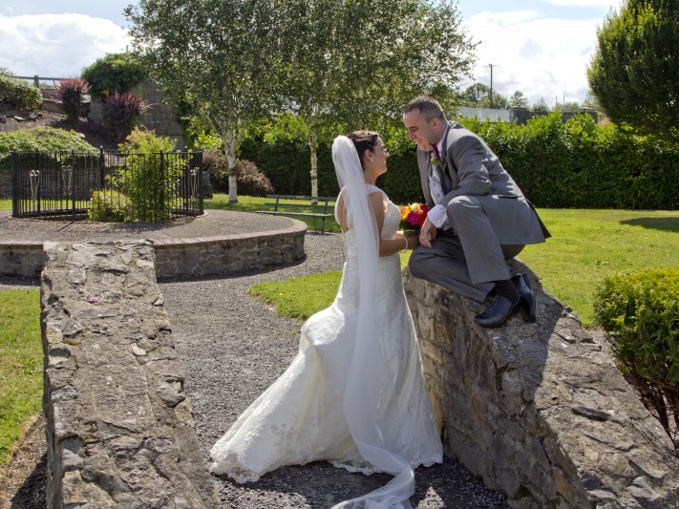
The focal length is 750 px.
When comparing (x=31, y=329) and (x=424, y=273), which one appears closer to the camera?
(x=424, y=273)

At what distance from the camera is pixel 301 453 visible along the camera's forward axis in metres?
4.71

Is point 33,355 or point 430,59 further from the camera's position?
point 430,59

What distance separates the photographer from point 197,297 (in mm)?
9987

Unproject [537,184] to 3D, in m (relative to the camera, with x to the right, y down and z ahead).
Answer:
(7.08, -2.50, 26.70)

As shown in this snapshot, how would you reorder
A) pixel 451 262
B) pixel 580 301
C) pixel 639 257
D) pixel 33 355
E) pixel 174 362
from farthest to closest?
1. pixel 639 257
2. pixel 580 301
3. pixel 33 355
4. pixel 451 262
5. pixel 174 362

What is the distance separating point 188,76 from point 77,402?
2059 centimetres

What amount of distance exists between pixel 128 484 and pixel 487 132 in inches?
1017

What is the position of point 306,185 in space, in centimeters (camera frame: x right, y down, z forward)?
(-130, -268, 2915)

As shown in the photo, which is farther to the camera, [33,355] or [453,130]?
[33,355]

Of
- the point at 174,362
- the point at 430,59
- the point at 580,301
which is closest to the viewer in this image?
the point at 174,362

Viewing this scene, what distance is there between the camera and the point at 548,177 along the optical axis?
1047 inches

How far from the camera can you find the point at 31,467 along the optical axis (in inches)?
192

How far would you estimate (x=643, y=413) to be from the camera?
12.2 ft

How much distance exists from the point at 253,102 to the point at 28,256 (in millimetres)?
13034

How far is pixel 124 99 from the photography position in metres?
33.1

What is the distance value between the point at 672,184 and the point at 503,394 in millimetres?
24226

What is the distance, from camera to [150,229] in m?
13.3

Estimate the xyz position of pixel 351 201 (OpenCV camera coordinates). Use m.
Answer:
(0.08, -0.33, 4.73)

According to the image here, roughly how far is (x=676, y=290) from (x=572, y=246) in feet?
34.4

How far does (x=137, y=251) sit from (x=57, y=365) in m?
1.40

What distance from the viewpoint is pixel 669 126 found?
21514mm

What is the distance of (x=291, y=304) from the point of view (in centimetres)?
924
